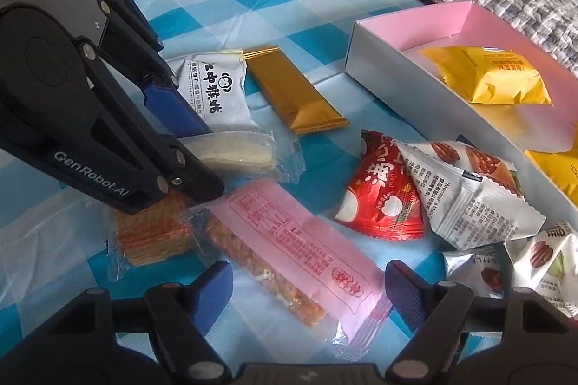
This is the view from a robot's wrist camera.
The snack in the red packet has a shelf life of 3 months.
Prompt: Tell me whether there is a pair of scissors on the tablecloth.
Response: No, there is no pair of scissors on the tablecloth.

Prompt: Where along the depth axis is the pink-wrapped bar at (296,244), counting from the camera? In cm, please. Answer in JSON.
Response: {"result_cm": 14.1}

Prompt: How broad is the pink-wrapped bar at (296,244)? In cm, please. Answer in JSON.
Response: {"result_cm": 3.7}

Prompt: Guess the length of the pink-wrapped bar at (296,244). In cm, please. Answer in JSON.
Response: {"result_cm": 8.4}

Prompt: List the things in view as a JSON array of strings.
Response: ["black gripper", "pink-wrapped bar", "red packet", "gold stick-shaped packet", "white packets", "clear-wrapped snacks", "yellow packets", "open box with pink interior", "blue and white checked tablecloth"]

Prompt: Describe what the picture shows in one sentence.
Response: A black gripper is held over assorted wrapped snacks on a blue and white checked tablecloth, with an open box holding yellow packets nearby.

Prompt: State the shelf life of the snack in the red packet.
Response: 3 months

